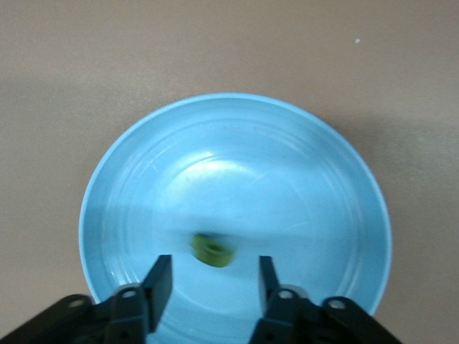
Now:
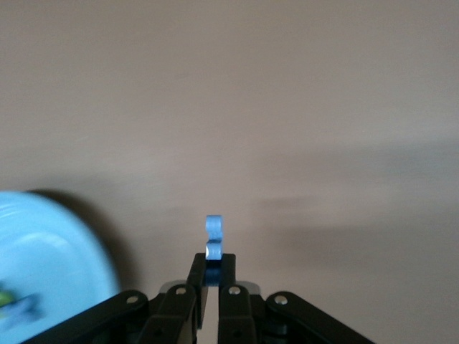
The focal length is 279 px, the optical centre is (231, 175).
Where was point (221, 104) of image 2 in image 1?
out of view
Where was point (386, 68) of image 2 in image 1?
out of view
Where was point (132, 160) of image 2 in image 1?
[433, 90]
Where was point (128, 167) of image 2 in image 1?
[423, 98]
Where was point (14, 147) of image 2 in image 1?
[258, 30]
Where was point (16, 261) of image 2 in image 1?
[231, 193]
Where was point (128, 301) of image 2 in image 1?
on the gripper
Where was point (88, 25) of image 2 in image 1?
out of view
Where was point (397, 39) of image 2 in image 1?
out of view
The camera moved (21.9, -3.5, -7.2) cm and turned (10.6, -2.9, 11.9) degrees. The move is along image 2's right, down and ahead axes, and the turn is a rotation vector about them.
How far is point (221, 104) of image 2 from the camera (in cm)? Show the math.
Same point in image 1: out of view, so can't triangulate
Depth ≈ 24.4 cm
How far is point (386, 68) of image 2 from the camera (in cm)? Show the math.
Same point in image 1: out of view, so can't triangulate
Depth ≈ 23.0 cm
